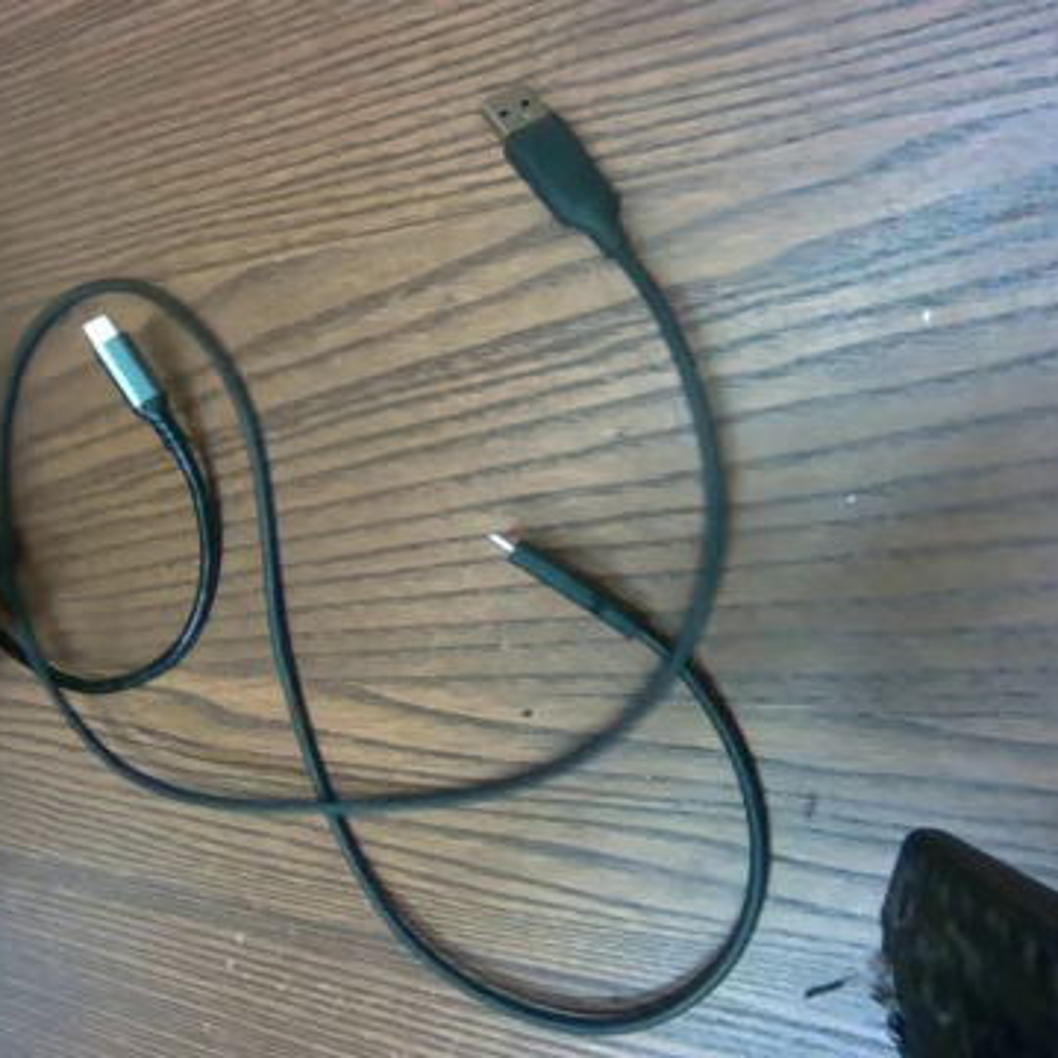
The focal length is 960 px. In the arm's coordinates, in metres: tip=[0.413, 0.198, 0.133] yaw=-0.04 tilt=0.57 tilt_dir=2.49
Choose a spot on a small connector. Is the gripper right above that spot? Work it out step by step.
Small connector: at (119, 354)
Where the gripper would land: (715, 617)
Error right in the picture ≈ -0.180 m
Error up in the picture ≈ 0.064 m
Picture right, in the arm's axes = (cos(yaw), sin(yaw)) = (cos(-0.04), sin(-0.04)) = (0.999, -0.040)
Picture up, in the arm's axes = (-sin(yaw), cos(yaw)) = (0.040, 0.999)
Move = error right · picture right + error up · picture up = -0.180 · (0.999, -0.040) + 0.064 · (0.040, 0.999) = (-0.177, 0.071) m
Goal = tip + move = (0.413, 0.198) + (-0.177, 0.071) = (0.236, 0.269) m
Distance to move = √((-0.177)² + 0.071²) = 0.191 m
Lined up (within 0.02 m)? 0.191 ≥ 0.02, so no
